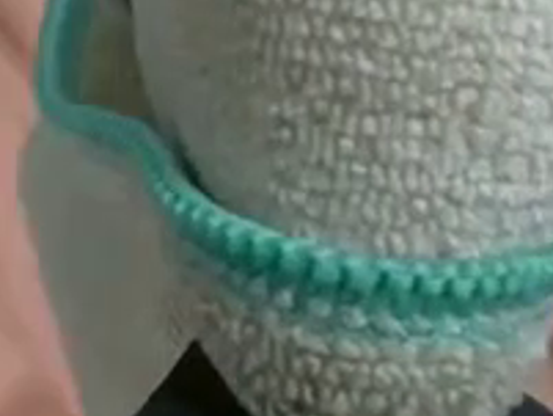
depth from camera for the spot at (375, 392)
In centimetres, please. Roughly 7.4 centimetres from the viewpoint.
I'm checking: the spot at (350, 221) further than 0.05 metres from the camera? yes
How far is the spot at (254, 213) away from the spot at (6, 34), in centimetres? Roughly 42.8 centimetres in a straight line.
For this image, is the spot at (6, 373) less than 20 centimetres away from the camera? no
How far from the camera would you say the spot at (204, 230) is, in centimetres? Estimated at 7.5 centimetres.
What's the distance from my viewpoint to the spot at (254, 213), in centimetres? 7.6 centimetres.
